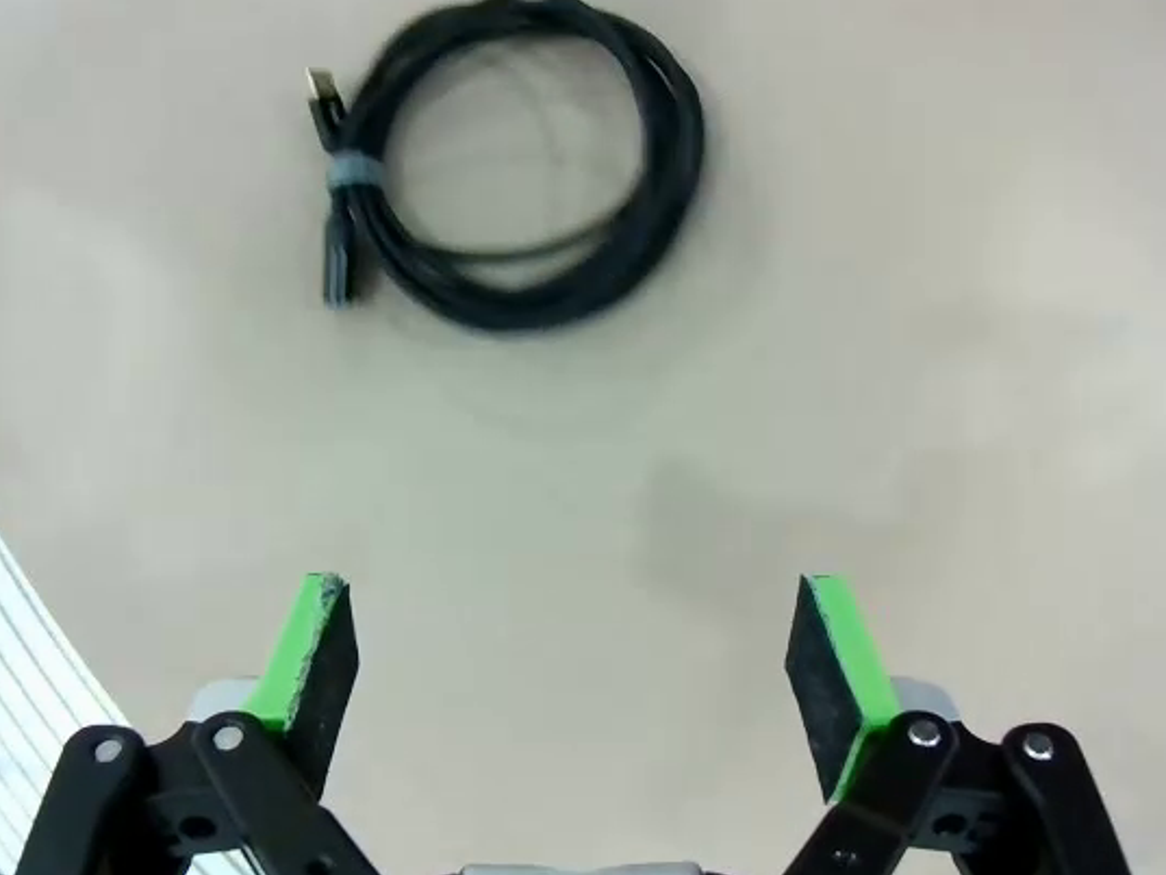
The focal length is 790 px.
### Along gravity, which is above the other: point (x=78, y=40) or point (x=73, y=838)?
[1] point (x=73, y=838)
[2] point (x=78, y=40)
[1] point (x=73, y=838)

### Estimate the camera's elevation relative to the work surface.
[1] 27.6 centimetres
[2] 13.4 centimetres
[1] 27.6 centimetres

